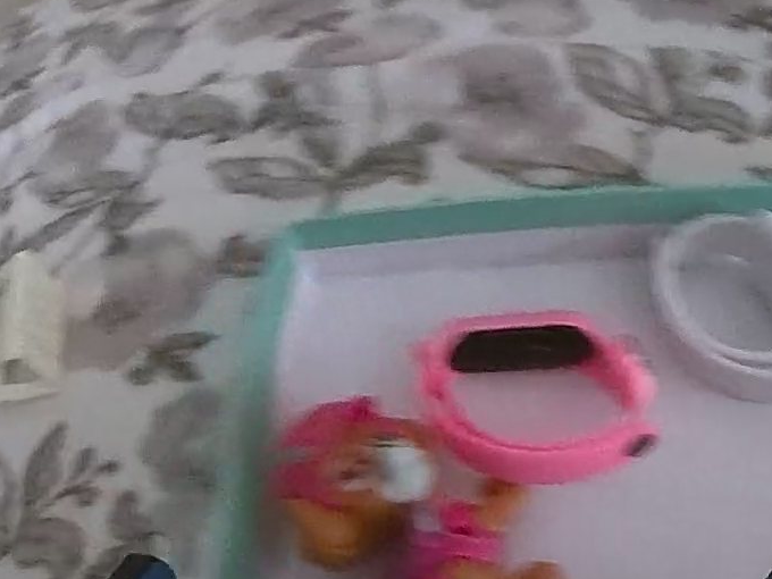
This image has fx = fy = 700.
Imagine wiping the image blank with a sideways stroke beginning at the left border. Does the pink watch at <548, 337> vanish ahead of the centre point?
No
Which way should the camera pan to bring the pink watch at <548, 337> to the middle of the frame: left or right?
Right
